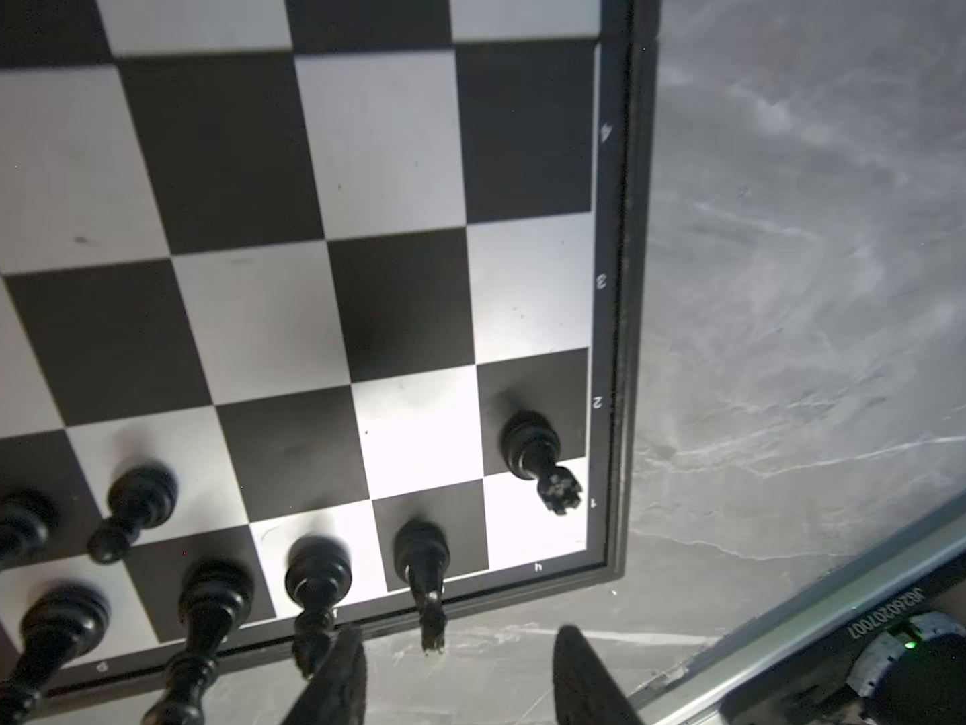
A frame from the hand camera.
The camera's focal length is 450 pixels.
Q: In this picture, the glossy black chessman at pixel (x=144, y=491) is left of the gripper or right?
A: That's left.
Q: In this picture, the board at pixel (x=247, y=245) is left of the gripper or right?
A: That's left.
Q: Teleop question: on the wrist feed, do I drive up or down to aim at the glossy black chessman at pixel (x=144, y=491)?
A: Go up.
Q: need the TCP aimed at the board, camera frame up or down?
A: Up, in its own frame.
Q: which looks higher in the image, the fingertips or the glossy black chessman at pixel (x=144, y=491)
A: The glossy black chessman at pixel (x=144, y=491) is higher in the image.
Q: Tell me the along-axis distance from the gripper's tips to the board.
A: About 5.2 cm along the axis.
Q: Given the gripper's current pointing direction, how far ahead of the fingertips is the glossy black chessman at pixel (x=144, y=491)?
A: Looks like 3.4 cm.
